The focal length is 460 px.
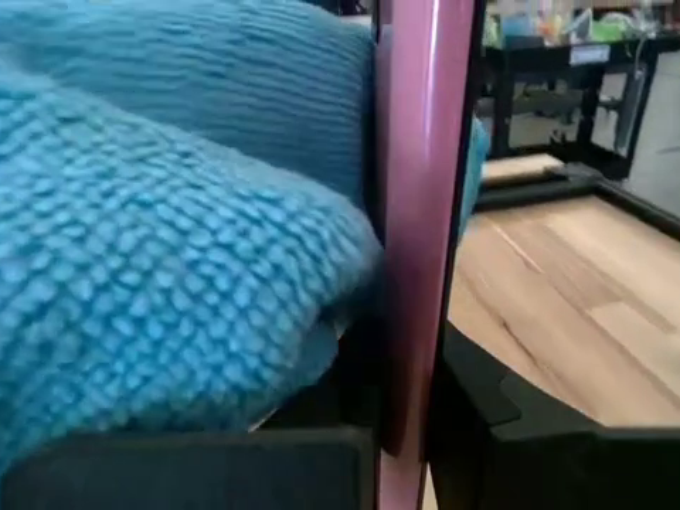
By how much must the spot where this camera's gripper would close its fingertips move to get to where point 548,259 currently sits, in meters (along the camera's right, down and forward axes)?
(0.219, -0.013, 0.395)

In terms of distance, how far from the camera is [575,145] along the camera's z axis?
2695 millimetres

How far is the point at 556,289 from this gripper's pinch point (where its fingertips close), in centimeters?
40.1

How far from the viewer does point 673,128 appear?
11.447ft

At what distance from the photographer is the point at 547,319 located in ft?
1.36

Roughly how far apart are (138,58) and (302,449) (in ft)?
0.24

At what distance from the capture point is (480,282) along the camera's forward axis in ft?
1.55

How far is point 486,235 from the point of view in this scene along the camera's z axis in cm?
56.3

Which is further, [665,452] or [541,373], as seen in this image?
[541,373]

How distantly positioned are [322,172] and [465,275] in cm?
42.2

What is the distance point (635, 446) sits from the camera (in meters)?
0.03

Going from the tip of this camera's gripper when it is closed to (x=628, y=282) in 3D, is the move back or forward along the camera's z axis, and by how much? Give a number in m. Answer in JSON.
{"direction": "forward", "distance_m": 0.346}

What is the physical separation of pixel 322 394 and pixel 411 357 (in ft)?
0.07

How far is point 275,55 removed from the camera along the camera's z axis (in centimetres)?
8.6

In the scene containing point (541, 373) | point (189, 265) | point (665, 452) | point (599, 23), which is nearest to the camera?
point (665, 452)

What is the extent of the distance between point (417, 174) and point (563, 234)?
55.5 cm

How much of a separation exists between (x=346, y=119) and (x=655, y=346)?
0.40 m

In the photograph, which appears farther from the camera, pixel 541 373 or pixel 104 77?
pixel 541 373

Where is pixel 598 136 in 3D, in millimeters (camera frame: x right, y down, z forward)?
(1647, -753, 2848)

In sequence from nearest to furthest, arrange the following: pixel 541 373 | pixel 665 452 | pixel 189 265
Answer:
pixel 665 452
pixel 189 265
pixel 541 373

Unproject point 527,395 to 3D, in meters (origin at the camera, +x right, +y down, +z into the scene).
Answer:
(0.027, 0.020, 0.065)

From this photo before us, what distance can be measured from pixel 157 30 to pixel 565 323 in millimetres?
417

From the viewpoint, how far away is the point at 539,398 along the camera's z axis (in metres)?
0.06

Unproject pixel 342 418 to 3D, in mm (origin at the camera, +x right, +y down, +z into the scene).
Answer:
(0, 22, 61)

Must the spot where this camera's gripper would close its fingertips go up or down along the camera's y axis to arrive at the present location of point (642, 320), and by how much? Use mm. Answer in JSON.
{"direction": "down", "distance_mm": 41}

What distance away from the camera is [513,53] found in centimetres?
207.4

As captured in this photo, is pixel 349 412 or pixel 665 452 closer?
pixel 665 452
